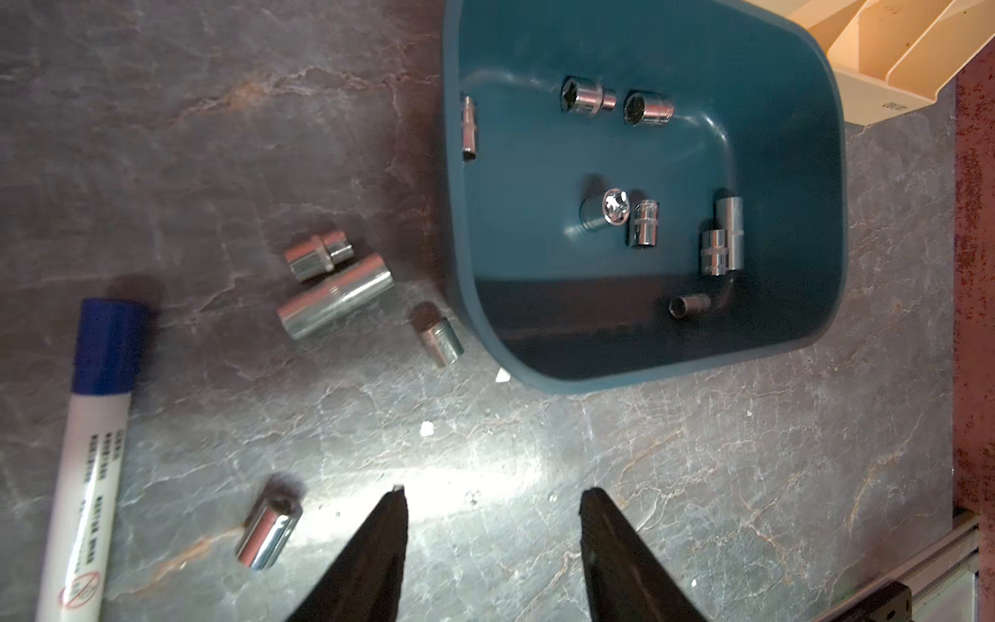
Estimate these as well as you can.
Does the white blue-capped marker located at [90, 458] lie on the left-hand or right-hand side of the gripper?
=> For the white blue-capped marker located at [90, 458], it's left.
Along the approach axis, how far is the white blue-capped marker located at [90, 458] ahead of the jaws in meters?
=> Roughly 0.023 m ahead of the tips.
